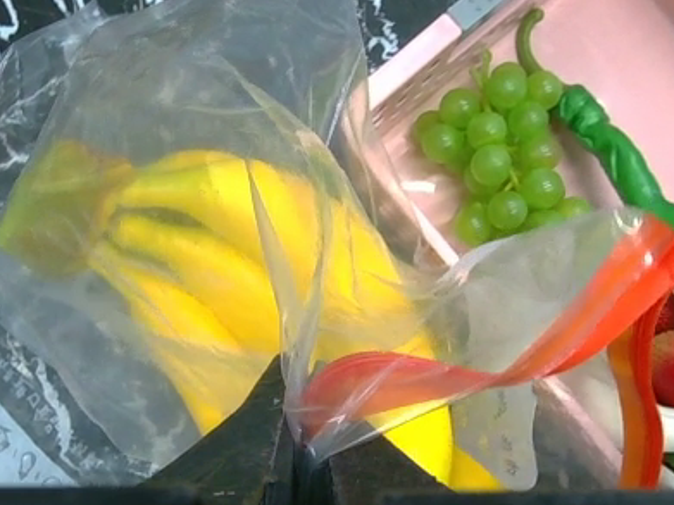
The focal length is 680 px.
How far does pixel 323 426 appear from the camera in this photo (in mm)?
100

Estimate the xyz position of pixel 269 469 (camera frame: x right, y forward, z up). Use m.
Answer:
(-0.008, 0.083, -0.027)

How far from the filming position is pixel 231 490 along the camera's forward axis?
0.076m

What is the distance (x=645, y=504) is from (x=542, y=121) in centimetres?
30.7

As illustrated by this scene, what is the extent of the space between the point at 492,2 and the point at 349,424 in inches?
8.75

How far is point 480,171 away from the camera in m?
0.314

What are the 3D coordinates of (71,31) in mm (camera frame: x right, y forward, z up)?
(-133, 337, 110)

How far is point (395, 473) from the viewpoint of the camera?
0.083 metres

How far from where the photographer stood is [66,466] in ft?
1.044

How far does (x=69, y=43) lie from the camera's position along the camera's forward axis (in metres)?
0.336

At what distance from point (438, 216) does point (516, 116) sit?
0.061 metres

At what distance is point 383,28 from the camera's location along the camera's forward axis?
0.356 metres

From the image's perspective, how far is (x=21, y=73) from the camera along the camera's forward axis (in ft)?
1.090

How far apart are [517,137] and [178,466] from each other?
26.6cm

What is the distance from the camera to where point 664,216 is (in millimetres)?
308

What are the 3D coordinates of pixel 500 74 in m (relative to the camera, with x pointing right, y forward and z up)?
(0.076, 0.320, 0.082)

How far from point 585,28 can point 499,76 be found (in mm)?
81
